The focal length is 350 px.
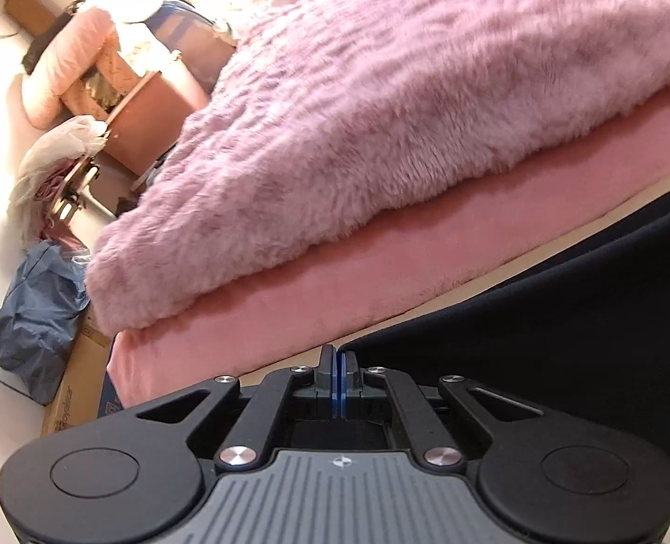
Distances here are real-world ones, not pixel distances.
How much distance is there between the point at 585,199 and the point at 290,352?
26.3 cm

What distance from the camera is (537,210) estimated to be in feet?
0.71

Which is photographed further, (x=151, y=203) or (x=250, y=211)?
(x=151, y=203)

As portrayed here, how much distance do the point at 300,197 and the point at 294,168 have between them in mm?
22

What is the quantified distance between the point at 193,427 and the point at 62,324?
3.888ft

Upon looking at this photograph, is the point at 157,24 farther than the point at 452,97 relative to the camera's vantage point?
Yes

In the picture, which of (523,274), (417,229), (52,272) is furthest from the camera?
(52,272)

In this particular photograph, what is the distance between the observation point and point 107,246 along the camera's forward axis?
12.57 inches

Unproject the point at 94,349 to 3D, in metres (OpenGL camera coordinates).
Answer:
(-0.841, -0.270, -0.982)

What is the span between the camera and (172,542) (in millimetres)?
35

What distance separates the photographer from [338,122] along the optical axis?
23.0 centimetres

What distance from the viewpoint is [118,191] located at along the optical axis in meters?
1.49

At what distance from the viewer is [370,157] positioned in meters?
0.23

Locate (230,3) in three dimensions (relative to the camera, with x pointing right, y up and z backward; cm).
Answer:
(-65.3, 165.9, -160.5)

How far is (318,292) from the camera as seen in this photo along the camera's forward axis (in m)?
0.28

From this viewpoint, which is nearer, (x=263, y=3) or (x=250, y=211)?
(x=250, y=211)

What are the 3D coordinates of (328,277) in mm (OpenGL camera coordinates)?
(-5, -5, -279)

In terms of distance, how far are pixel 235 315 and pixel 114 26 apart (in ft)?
5.15

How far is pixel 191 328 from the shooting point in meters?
0.34

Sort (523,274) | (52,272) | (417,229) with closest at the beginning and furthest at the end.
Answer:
(523,274)
(417,229)
(52,272)

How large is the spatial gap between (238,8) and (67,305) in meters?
1.88

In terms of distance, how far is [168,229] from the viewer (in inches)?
11.28

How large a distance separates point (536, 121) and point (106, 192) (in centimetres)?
177.6
